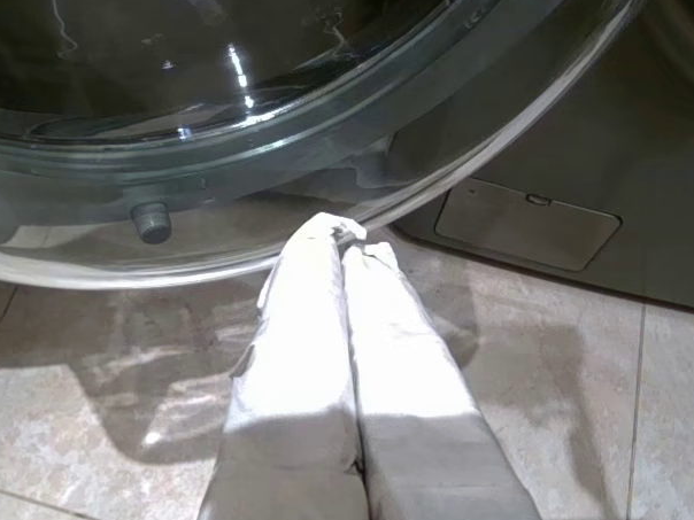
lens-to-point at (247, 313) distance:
32.5 inches
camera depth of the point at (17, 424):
29.0 inches
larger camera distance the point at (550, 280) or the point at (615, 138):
The point at (550, 280)
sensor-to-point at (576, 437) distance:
31.2 inches
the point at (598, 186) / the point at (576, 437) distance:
10.2 inches
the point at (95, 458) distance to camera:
28.7 inches
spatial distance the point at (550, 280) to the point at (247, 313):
13.6 inches
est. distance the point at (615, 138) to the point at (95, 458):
22.3 inches
